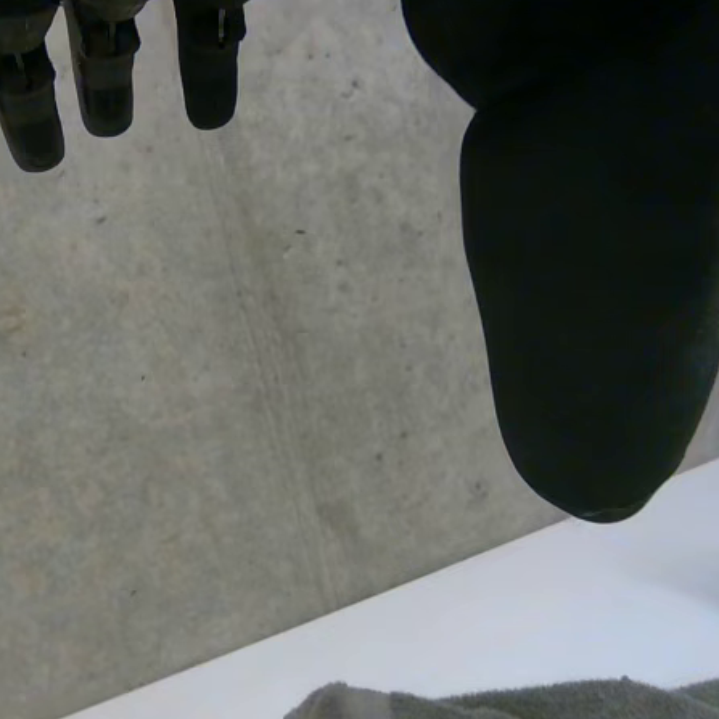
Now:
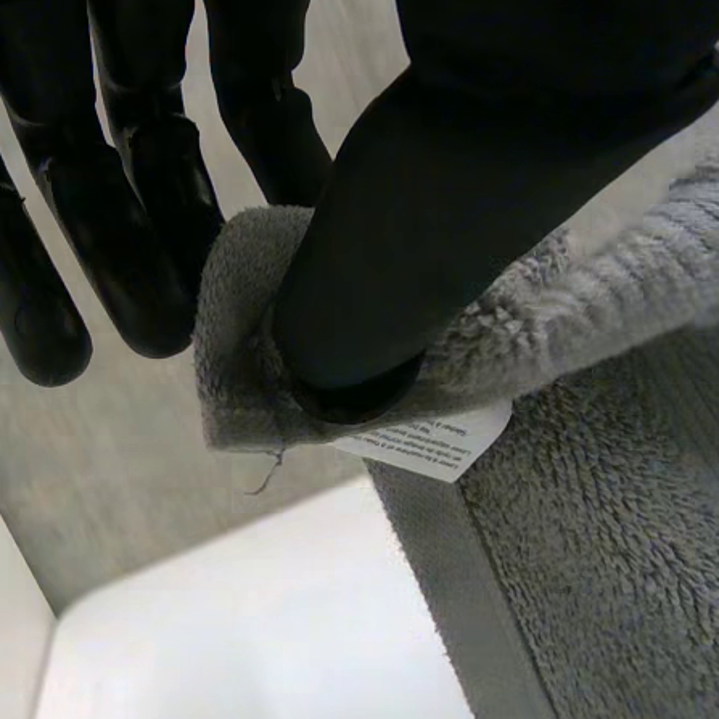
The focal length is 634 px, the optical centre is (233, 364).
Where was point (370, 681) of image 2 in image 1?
out of view
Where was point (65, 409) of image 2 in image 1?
out of view
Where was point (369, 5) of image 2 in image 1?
[248, 167]
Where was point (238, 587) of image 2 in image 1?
out of view
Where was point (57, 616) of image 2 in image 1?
out of view
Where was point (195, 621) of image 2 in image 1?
out of view
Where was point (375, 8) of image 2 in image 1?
[254, 170]
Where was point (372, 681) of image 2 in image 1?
out of view
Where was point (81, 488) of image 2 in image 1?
out of view
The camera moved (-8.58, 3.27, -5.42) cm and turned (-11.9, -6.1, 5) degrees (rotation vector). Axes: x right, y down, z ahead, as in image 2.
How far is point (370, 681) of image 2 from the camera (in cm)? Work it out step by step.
In image 1: out of view, so can't triangulate
Depth by eye ≈ 47.6 cm
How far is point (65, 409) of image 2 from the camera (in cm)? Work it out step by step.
In image 1: out of view, so can't triangulate
Depth by eye ≈ 73.3 cm
